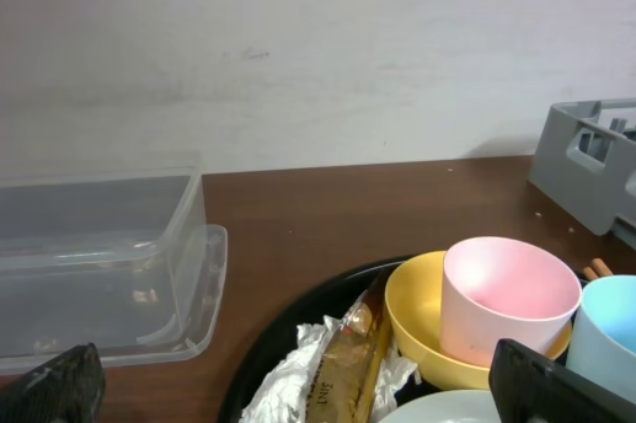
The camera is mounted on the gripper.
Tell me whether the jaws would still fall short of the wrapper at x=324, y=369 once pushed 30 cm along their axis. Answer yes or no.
no
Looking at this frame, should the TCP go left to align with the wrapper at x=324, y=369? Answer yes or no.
no
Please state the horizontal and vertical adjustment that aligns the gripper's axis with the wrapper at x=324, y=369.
right by 1.6 cm, down by 12.8 cm
